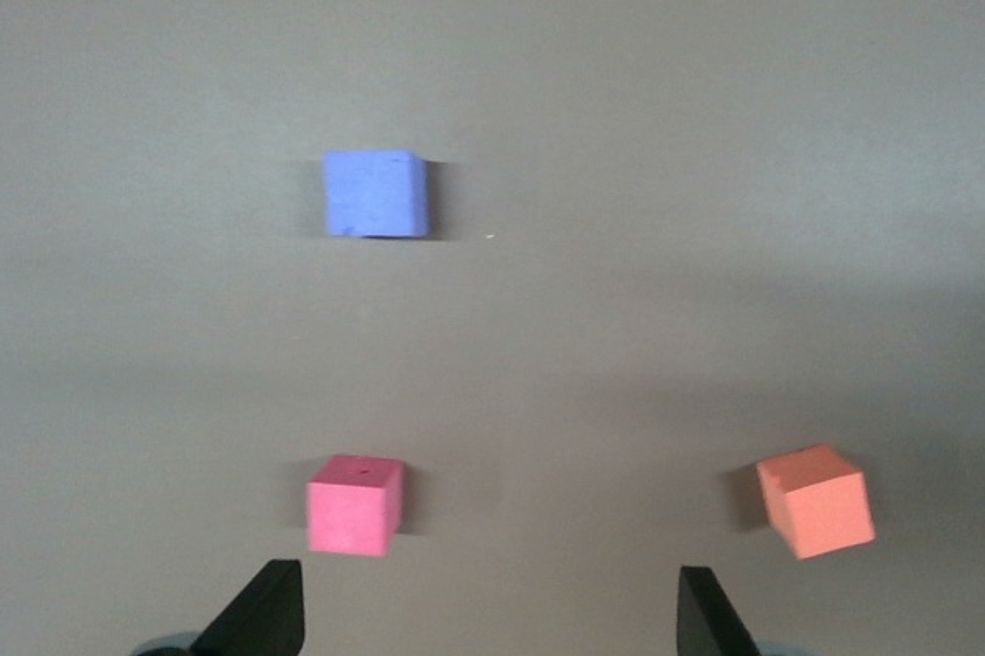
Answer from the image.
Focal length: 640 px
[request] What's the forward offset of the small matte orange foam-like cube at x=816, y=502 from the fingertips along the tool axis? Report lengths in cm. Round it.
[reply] about 32 cm
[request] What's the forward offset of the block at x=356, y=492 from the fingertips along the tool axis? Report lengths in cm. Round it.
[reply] about 33 cm
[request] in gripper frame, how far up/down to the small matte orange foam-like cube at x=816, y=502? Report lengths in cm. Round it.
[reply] 7 cm down
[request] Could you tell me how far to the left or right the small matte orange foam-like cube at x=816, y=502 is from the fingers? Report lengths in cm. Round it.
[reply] 23 cm right
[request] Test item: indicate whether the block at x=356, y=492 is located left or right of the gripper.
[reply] left
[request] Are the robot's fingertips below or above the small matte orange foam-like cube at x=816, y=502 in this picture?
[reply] below
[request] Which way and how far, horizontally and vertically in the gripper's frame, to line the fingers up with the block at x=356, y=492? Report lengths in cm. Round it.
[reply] 13 cm left and 7 cm down
